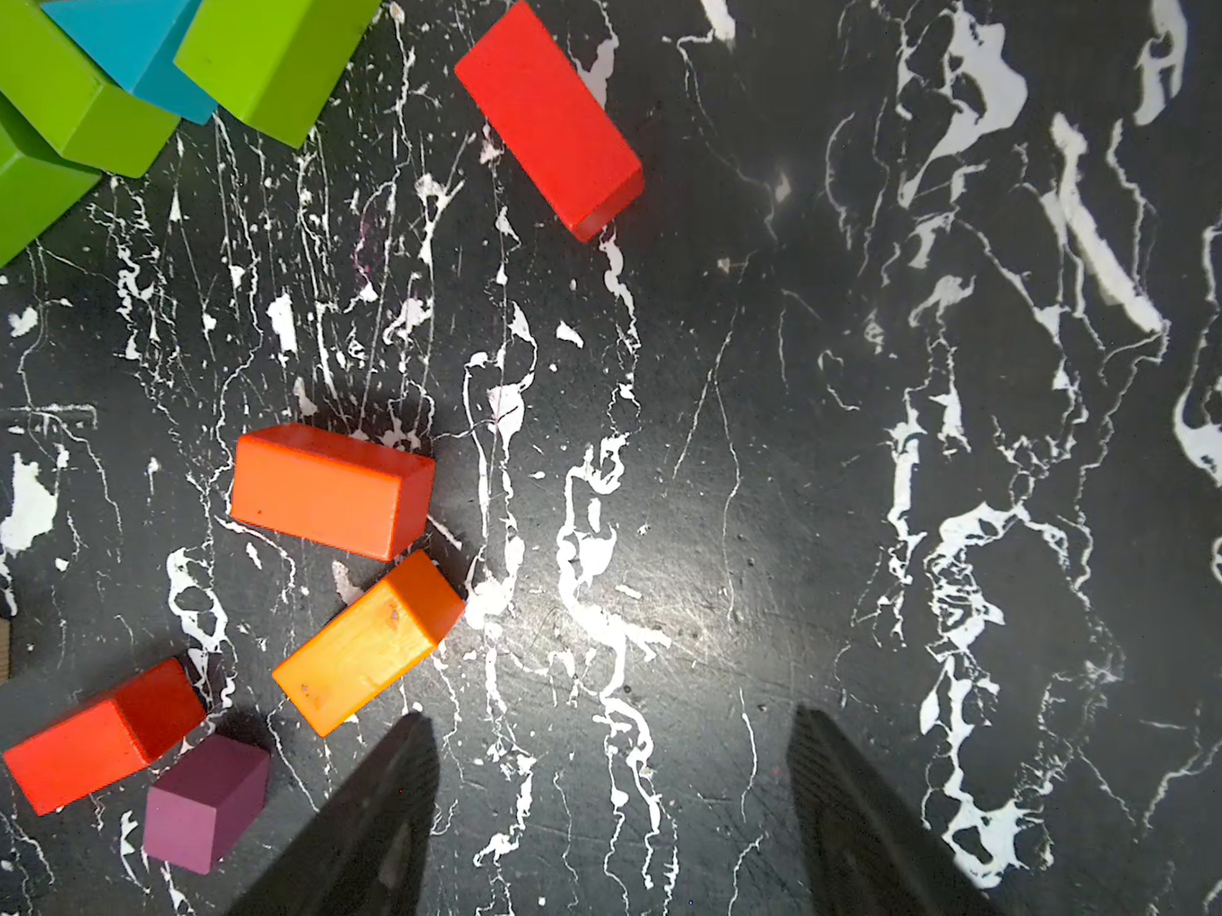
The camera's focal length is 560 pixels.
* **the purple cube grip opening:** 4.1 cm
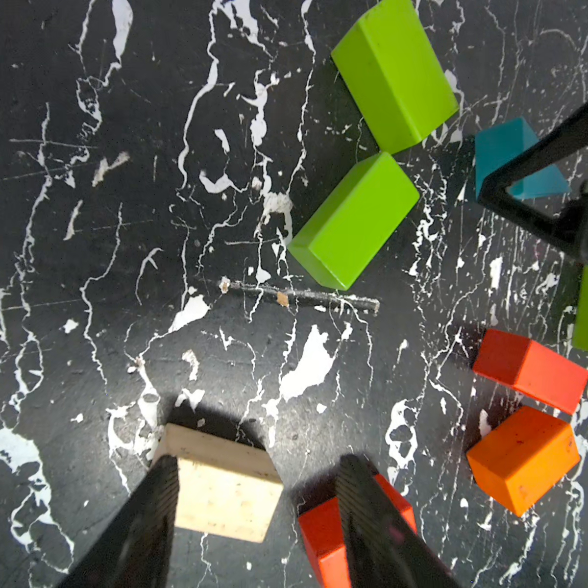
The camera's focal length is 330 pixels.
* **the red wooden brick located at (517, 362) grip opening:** 2.9 cm
